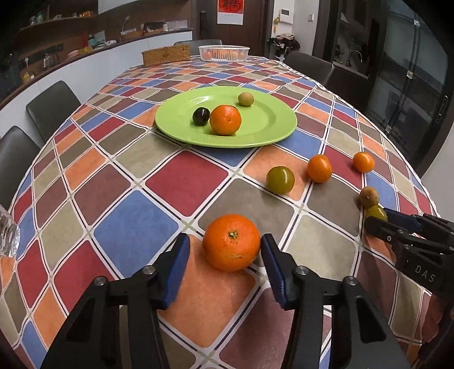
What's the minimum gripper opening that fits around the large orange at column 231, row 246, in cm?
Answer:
roughly 3.8 cm
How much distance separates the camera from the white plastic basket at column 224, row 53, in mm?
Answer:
Roughly 625 mm.
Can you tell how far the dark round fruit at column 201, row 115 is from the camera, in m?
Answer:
It's 0.224 m away.
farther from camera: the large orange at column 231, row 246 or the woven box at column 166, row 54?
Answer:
The woven box, it's more distant.
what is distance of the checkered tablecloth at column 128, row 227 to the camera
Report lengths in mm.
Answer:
The checkered tablecloth at column 128, row 227 sits about 140 mm away.
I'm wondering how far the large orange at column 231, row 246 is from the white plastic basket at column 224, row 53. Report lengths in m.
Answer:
0.860 m or so.
